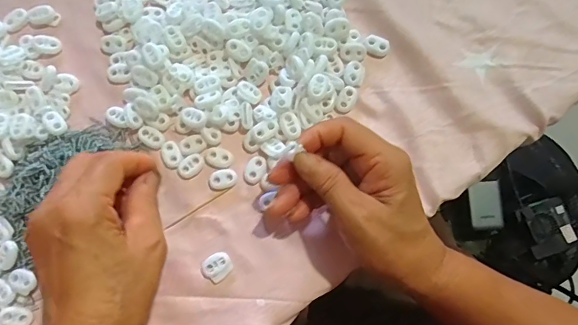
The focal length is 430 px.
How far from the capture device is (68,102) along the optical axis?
1.171ft

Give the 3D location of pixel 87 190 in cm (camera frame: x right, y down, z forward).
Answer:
(-11.7, 1.6, 24.7)

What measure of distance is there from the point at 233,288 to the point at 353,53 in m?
0.214

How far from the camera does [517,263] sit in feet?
2.082

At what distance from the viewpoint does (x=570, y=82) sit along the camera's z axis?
359mm

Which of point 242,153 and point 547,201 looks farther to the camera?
point 547,201

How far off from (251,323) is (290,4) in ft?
0.864

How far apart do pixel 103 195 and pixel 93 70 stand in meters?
0.164

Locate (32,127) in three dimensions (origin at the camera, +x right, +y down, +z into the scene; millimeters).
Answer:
(-206, -28, 343)

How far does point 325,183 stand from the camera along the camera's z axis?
28.2cm

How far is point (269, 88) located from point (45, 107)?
0.602 ft

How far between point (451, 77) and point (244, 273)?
0.763ft

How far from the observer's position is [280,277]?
332mm

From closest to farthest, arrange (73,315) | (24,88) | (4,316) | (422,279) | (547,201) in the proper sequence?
(73,315)
(422,279)
(4,316)
(24,88)
(547,201)

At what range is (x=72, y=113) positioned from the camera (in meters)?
0.358

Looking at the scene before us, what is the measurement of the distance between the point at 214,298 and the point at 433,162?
0.204m

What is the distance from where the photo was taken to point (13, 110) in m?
0.348

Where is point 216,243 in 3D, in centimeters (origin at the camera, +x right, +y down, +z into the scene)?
(-5.7, 6.4, 33.5)

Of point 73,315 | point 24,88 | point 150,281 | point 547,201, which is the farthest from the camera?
point 547,201

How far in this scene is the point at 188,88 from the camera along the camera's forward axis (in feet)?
1.152

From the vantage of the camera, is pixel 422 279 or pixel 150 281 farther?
pixel 422 279

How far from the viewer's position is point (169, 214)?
339mm

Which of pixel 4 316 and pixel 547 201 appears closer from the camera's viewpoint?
pixel 4 316
